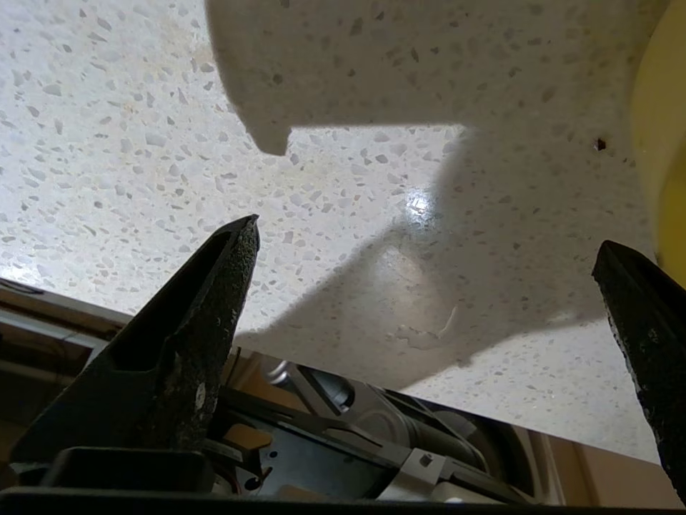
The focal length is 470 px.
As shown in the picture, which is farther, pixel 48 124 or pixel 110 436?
pixel 48 124

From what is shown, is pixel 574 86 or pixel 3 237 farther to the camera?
pixel 3 237

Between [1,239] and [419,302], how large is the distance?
0.162m

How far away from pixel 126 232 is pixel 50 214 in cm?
2.4

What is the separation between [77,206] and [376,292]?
115 mm

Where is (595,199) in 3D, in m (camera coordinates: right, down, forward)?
(0.092, -0.021, 0.163)

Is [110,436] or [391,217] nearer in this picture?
[110,436]

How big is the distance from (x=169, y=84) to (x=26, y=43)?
3.6cm

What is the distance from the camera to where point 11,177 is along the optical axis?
16.2 centimetres

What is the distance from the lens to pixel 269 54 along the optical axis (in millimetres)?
130

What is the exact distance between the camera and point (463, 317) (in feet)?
0.697

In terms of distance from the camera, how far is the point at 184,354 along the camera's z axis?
0.082 m

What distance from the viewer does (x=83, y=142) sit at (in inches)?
6.00

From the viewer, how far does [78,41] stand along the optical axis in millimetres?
130

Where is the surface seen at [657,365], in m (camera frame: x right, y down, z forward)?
(0.060, 0.021, 0.083)

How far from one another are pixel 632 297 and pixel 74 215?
0.576ft

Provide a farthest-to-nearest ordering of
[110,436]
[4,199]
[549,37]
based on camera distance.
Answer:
[4,199]
[549,37]
[110,436]

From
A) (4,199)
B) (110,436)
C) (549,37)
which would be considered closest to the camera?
(110,436)

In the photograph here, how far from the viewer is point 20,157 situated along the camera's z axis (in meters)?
0.157

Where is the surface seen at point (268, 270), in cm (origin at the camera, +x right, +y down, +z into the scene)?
(-2.9, 0.5, 19.2)

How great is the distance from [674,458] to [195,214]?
0.155 m

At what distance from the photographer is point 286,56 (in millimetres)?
130

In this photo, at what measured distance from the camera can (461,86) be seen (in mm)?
135
